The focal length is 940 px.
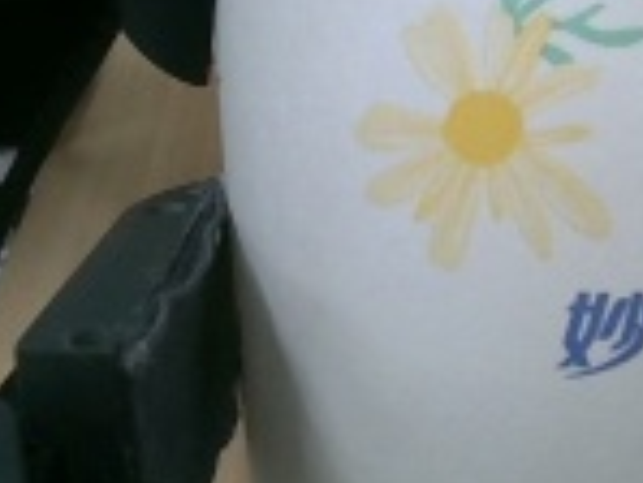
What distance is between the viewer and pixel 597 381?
0.243ft

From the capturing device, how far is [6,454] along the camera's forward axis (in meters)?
0.068

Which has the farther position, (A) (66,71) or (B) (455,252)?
(A) (66,71)

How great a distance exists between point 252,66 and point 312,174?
0.012 metres

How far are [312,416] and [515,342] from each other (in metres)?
0.020

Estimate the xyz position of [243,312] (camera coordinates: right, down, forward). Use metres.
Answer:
(-0.007, 0.007, 0.091)

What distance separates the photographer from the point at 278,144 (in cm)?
8.3

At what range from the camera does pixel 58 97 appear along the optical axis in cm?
41.2

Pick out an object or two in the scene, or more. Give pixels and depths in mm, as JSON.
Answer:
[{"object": "printed cup", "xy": [507, 114], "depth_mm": 74}]

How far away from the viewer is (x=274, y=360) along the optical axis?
86 mm

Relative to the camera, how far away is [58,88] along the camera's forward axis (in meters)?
0.414

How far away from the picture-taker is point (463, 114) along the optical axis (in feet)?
0.244

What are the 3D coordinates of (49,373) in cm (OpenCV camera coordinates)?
(-1.9, 0.9, 7.0)

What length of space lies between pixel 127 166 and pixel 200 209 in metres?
0.288

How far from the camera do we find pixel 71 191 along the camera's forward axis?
1.214 ft

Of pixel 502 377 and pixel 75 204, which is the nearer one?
pixel 502 377

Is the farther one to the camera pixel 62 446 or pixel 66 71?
pixel 66 71
